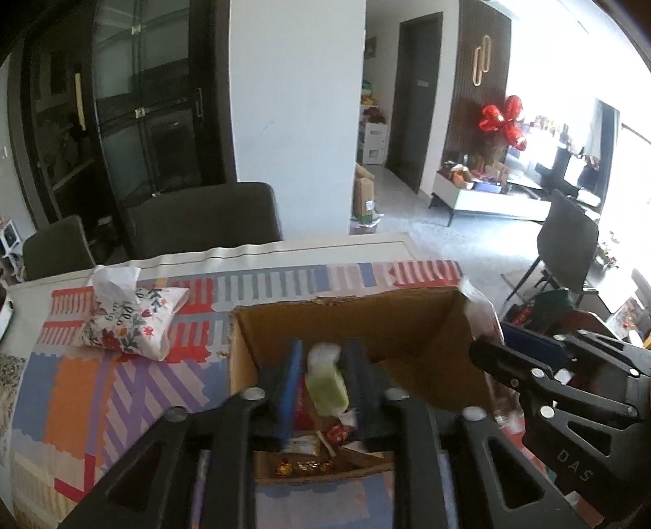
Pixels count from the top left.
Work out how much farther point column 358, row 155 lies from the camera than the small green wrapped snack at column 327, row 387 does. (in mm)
3323
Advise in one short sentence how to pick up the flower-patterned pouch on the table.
Grip its soft sides gently so the pouch isn't crushed and the tissue sticking out isn't torn.
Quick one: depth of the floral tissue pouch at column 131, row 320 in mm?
301
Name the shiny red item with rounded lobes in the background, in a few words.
A red foil balloon
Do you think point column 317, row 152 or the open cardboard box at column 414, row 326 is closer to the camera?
open cardboard box at column 414, row 326
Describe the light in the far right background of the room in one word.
Bright
